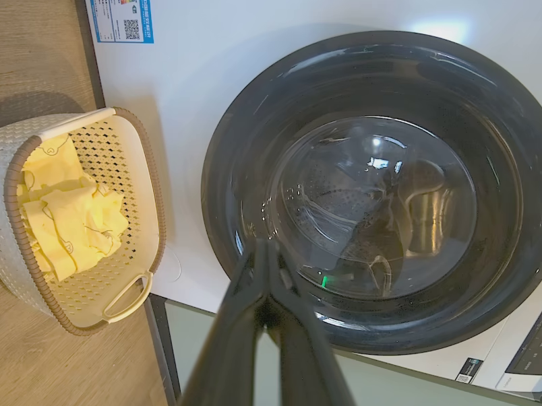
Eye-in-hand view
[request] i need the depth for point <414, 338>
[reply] It's 0.516 m away.
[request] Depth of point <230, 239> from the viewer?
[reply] 0.548 m.
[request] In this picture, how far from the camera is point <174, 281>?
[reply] 0.709 m.
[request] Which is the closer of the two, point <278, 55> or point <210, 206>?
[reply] Point <278, 55> is nearer.
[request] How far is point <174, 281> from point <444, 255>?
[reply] About 0.519 m apart.
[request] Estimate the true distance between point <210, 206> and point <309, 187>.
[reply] Roughly 0.159 m.
